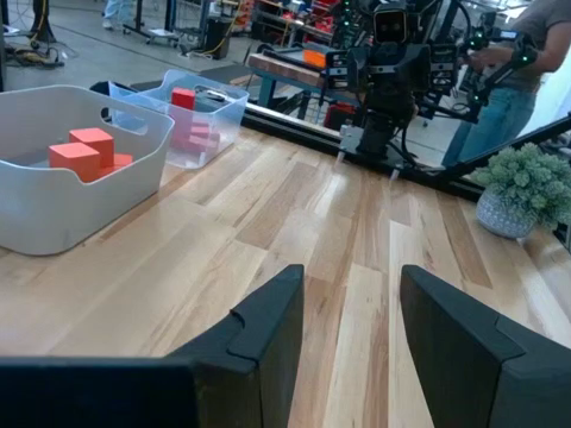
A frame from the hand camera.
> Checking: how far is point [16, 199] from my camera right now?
289 mm
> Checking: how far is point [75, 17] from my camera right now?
5241 mm
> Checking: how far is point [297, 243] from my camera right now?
430 mm
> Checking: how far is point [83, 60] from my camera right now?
3653 mm
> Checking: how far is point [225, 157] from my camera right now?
597 mm
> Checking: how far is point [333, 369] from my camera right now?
283 mm
